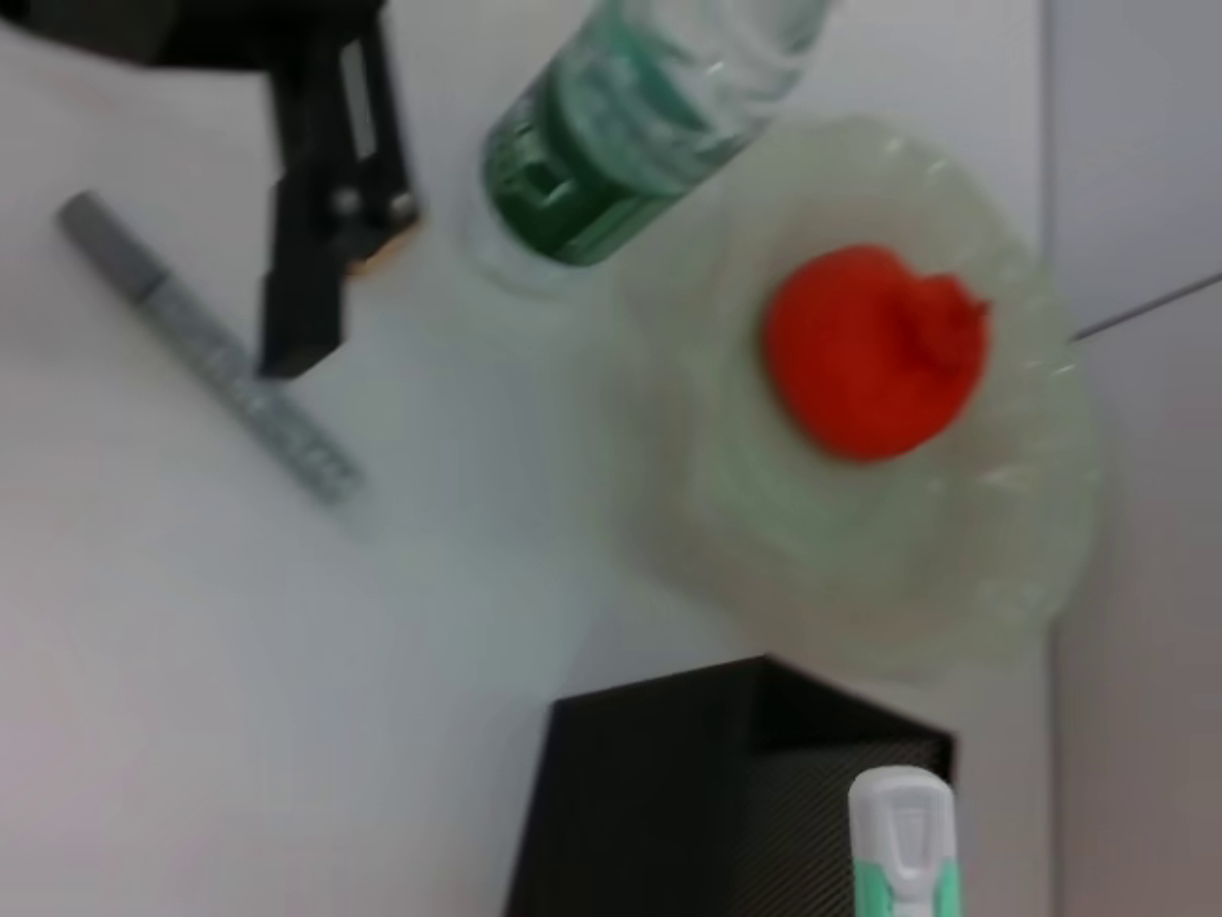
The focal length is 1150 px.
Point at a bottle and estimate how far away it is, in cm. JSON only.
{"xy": [659, 90], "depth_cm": 32.1}
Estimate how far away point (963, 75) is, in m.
0.597
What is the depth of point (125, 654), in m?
0.314
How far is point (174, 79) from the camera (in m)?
0.366
